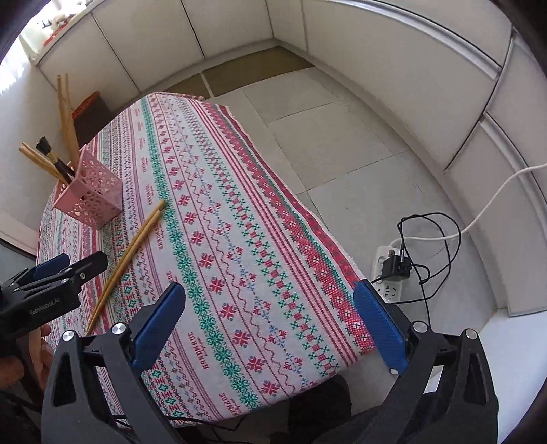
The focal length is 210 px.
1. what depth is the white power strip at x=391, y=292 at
The camera is 35.8 centimeters from the white power strip at x=391, y=292.
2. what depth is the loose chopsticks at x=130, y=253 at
The camera is 22.1 centimeters from the loose chopsticks at x=130, y=253.
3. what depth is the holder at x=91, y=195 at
The camera is 20.3 centimeters from the holder at x=91, y=195.
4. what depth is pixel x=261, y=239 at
The camera is 20.3 centimeters from pixel x=261, y=239.
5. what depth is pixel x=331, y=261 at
The camera is 19.3 centimeters from pixel x=331, y=261.
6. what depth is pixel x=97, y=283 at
The camera is 22.2 centimeters from pixel x=97, y=283.
